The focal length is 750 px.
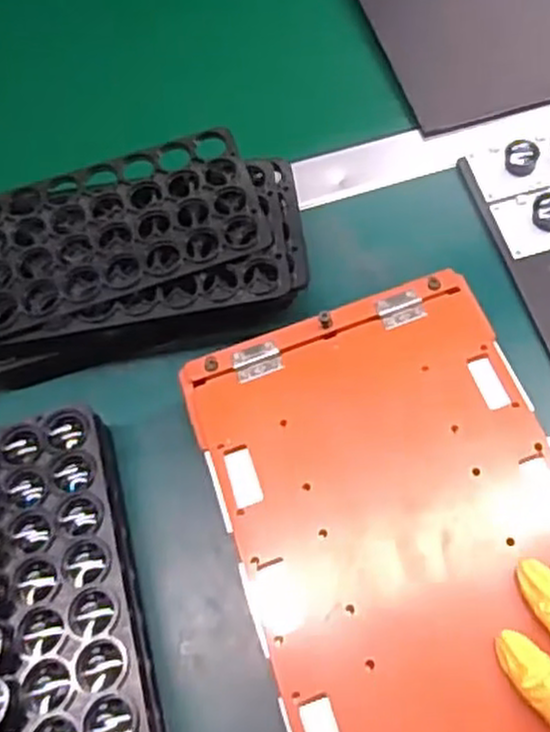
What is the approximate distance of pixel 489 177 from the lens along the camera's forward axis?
0.49 meters

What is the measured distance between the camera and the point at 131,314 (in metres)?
0.44

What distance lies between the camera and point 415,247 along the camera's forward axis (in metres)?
0.48

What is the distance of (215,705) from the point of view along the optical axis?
1.282 feet

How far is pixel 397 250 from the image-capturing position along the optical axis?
480 mm

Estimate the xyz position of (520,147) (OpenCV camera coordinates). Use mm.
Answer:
(161, -144, 470)

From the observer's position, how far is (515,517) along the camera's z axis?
35.9 centimetres

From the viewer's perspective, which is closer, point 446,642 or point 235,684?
point 446,642

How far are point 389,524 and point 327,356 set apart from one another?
0.10 metres

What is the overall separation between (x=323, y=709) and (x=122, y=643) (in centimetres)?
9.5

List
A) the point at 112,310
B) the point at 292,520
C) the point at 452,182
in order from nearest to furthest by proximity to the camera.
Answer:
the point at 292,520
the point at 112,310
the point at 452,182

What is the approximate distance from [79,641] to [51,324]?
0.17m

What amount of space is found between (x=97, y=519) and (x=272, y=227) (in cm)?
18.5

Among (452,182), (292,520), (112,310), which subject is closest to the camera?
(292,520)

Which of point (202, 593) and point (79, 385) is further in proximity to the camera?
point (79, 385)

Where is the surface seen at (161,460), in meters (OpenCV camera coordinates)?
(-0.063, 0.052, 0.441)

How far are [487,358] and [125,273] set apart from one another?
0.689 feet

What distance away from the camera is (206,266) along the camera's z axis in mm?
437

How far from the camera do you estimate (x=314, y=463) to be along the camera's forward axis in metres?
0.39

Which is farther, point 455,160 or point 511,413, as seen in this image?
point 455,160

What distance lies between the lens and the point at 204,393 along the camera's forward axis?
16.22 inches

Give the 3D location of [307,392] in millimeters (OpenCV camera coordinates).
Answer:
(18, 13, 401)

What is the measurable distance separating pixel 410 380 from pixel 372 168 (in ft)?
0.60
